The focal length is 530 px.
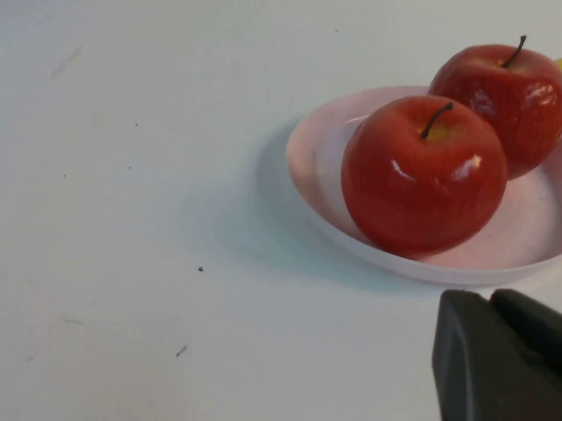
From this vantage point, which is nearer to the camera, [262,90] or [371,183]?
[371,183]

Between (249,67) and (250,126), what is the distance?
88 millimetres

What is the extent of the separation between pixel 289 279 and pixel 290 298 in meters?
0.013

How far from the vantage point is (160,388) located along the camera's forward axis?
0.227 m

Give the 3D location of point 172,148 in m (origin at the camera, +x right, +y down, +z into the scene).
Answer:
(-0.070, -0.046, 0.356)

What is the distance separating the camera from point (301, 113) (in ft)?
1.281

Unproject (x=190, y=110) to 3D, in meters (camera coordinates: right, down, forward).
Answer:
(-0.064, -0.080, 0.392)

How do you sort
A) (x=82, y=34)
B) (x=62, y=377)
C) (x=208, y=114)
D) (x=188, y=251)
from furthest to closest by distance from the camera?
(x=82, y=34) > (x=208, y=114) > (x=188, y=251) > (x=62, y=377)

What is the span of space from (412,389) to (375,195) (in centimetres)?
8.8

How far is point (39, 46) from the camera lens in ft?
1.532

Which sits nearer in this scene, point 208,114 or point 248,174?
point 248,174

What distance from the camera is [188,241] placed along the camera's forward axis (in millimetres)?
292

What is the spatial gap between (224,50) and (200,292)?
10.71 inches

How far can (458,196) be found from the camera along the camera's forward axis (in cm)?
23.5

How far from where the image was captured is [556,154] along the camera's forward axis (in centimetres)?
34.2

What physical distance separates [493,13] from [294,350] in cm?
44.5

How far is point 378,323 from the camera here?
25.3 centimetres

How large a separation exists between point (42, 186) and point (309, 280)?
0.176m

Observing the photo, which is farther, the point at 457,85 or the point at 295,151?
the point at 295,151

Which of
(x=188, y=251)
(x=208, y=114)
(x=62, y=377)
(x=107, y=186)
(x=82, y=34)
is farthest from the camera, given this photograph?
(x=82, y=34)

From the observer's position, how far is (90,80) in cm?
42.3

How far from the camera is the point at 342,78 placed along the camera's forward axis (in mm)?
431

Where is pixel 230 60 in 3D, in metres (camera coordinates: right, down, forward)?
(-0.040, -0.134, 0.452)
